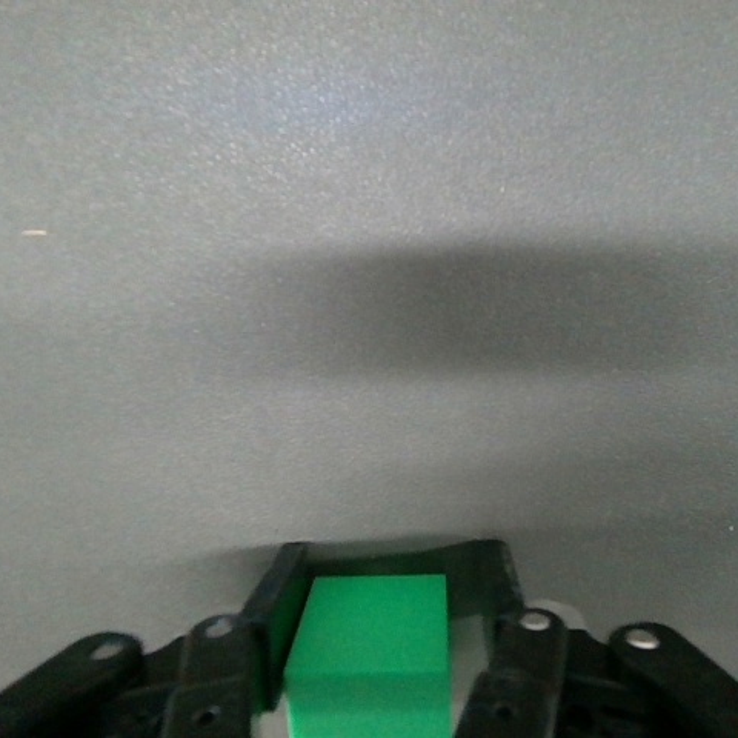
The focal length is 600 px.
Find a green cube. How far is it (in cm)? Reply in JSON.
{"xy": [368, 664], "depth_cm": 12.3}
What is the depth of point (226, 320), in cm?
13.6
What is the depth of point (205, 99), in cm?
12.5
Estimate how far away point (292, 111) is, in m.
0.125
